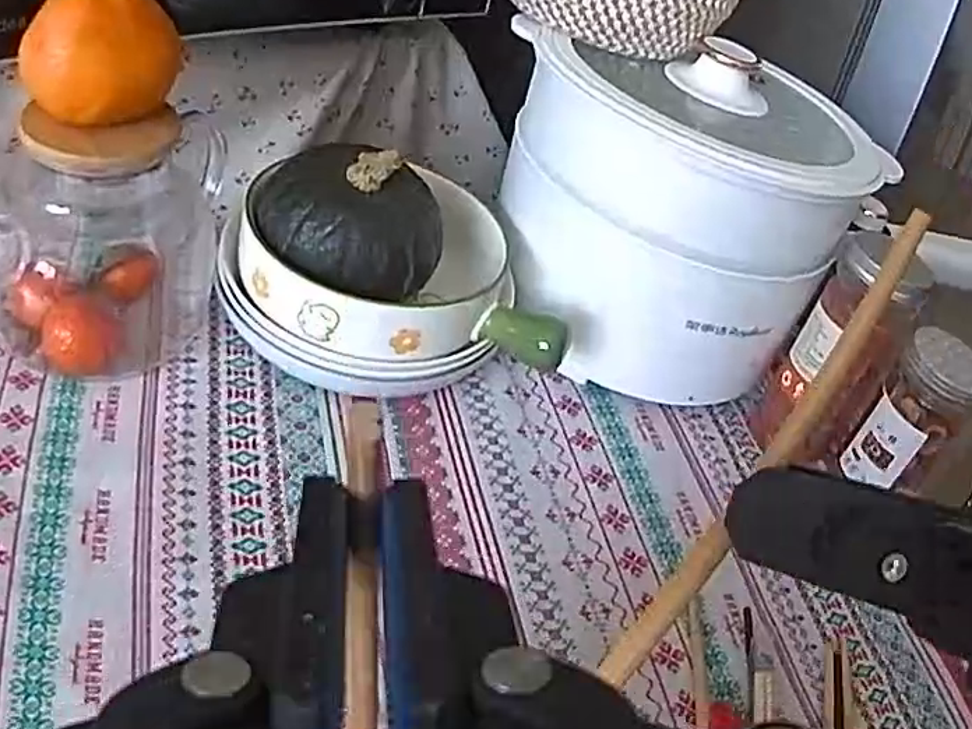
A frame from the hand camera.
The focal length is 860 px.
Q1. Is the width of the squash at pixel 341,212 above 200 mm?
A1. no

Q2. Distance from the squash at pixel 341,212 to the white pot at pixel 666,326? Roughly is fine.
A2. 191 mm

